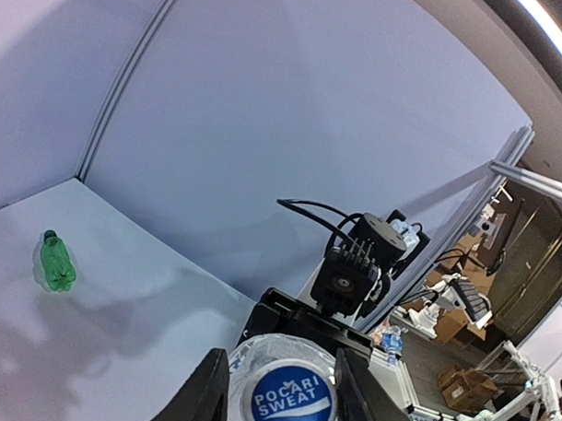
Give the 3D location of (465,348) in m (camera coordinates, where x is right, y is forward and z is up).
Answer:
(2.847, 3.966, -2.154)

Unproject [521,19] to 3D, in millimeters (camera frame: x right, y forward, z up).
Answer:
(1779, 1541, 1391)

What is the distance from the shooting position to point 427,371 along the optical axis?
275.8 centimetres

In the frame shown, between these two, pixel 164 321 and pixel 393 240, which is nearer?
pixel 393 240

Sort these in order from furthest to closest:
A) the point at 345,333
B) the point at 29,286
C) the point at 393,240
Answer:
1. the point at 29,286
2. the point at 393,240
3. the point at 345,333

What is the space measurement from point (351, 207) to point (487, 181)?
1.410ft

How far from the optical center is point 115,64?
2.218 feet

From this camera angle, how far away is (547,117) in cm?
225.2

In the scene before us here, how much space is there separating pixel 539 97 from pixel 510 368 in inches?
111.04

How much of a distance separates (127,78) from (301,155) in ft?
1.737

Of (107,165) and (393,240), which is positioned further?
(107,165)

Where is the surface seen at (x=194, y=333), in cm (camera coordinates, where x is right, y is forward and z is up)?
(-18.9, 63.9, -27.0)

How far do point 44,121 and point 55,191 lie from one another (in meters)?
0.223

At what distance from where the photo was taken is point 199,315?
69.4cm

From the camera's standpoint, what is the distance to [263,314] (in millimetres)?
235

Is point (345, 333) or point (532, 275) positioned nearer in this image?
point (345, 333)

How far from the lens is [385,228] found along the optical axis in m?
0.305

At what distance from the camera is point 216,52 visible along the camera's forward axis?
0.727 meters

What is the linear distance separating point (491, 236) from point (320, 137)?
1.902 feet

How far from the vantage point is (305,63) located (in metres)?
0.728

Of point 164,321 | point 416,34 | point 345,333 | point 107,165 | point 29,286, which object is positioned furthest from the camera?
point 107,165

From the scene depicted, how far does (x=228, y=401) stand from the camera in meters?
0.091

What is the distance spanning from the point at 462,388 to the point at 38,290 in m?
3.344
